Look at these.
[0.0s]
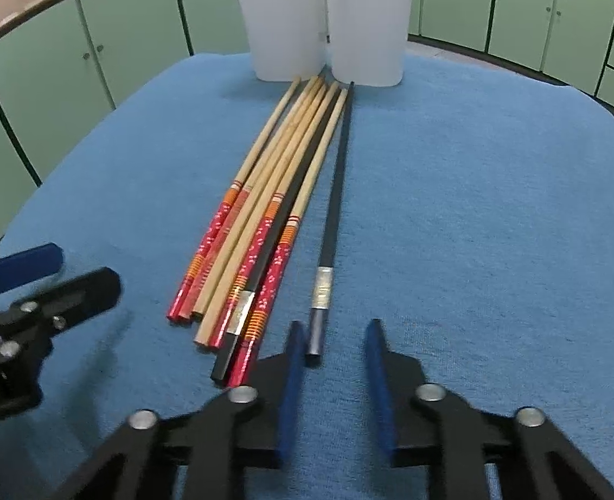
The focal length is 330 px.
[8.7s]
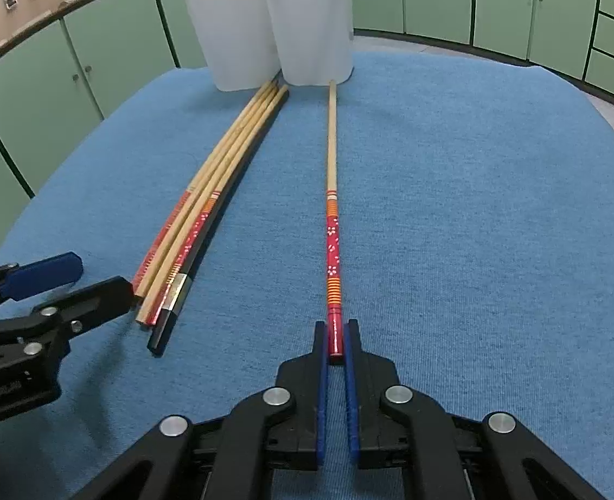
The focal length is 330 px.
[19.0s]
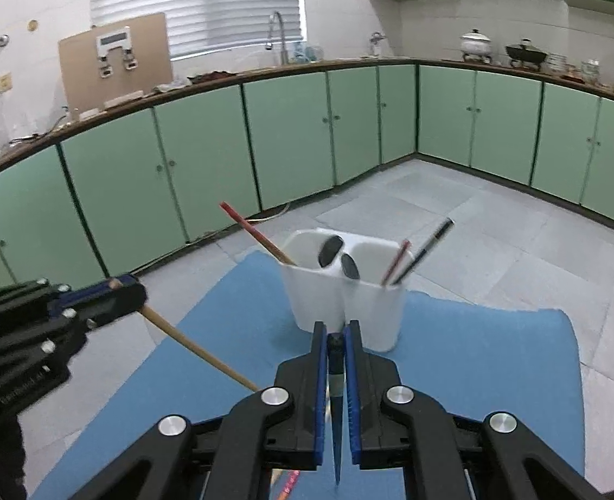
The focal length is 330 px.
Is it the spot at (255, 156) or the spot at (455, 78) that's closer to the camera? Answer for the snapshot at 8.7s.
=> the spot at (255, 156)
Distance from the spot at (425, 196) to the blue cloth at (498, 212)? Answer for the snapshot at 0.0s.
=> ~0.043 m
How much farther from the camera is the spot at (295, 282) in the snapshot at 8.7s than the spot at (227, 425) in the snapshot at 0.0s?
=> 0.084 m
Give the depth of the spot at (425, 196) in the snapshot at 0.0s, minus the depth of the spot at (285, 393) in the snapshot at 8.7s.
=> 0.097 m
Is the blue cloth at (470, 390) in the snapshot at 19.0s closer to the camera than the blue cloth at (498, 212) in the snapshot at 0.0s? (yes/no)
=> no
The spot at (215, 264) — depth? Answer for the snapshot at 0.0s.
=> ~0.153 m
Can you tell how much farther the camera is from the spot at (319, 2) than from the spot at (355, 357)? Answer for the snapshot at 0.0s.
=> ~0.091 m
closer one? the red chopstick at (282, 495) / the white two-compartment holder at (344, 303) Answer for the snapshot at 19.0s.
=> the red chopstick
